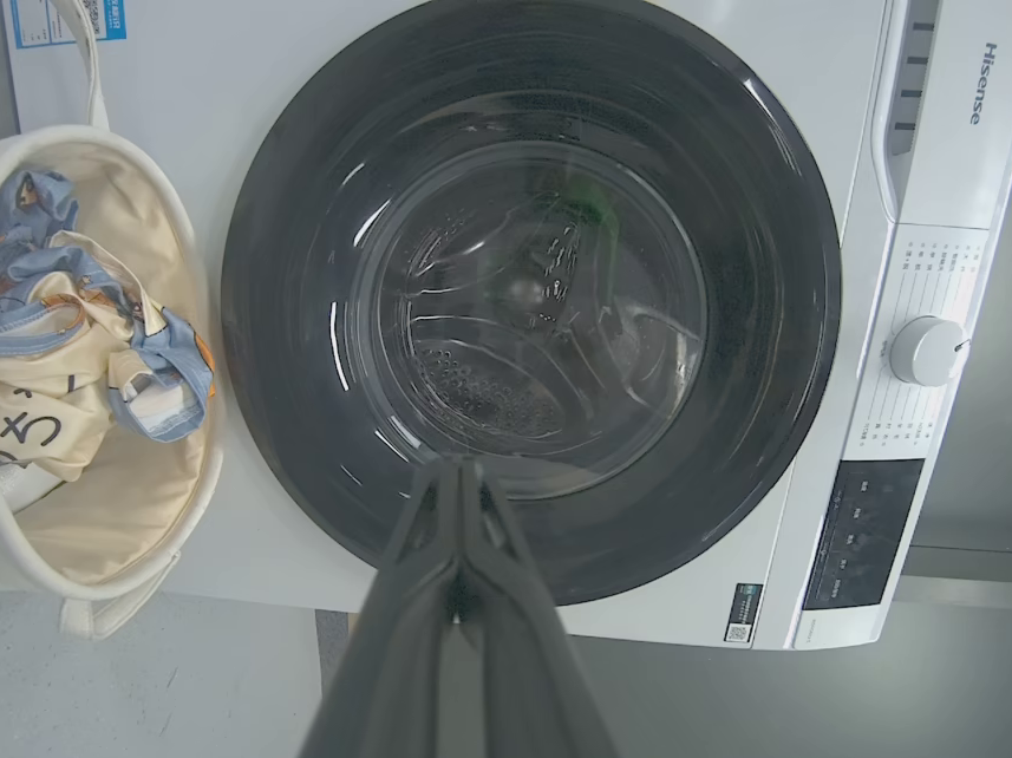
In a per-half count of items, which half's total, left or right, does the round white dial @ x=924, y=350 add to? Right
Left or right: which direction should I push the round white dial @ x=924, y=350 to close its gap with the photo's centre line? Left
